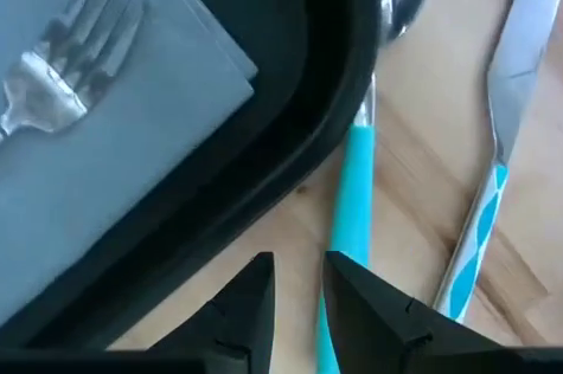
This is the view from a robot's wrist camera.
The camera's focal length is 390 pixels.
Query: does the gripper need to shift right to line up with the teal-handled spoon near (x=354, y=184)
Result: Yes.
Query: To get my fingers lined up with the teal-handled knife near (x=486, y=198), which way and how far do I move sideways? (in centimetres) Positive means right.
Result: 7.6
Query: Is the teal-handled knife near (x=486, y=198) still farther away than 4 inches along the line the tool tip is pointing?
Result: No.
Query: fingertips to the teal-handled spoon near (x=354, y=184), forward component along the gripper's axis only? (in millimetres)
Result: 48
